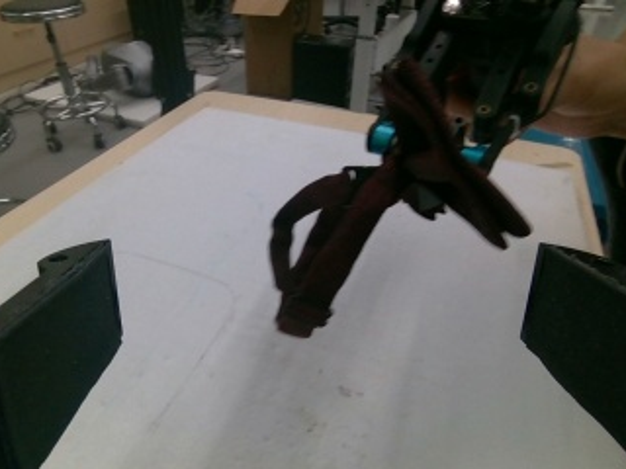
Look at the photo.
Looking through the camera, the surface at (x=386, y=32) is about 207.4 cm away.
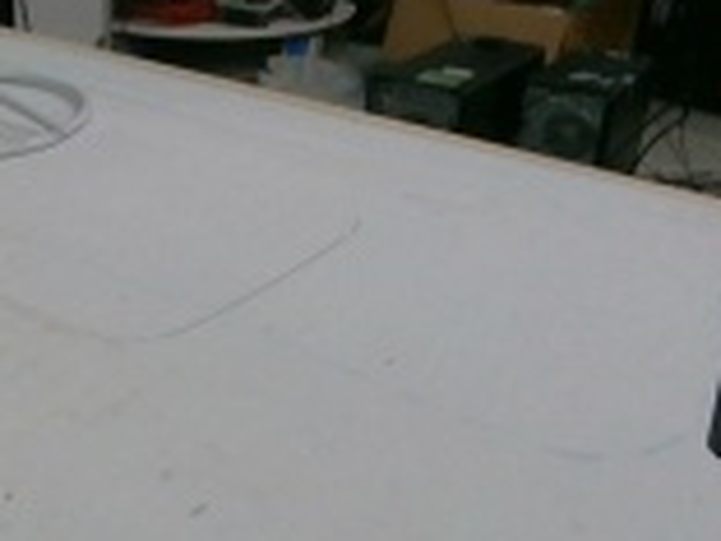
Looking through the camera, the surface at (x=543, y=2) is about 279.3 cm away.
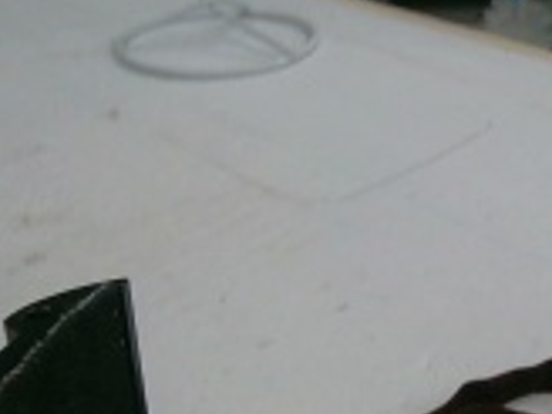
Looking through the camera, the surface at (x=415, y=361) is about 23.4 cm away.
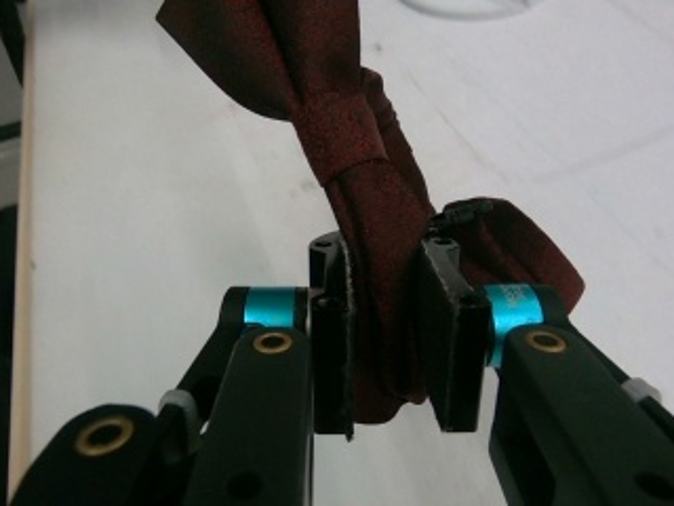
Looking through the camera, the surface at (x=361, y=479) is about 17.8 cm away.
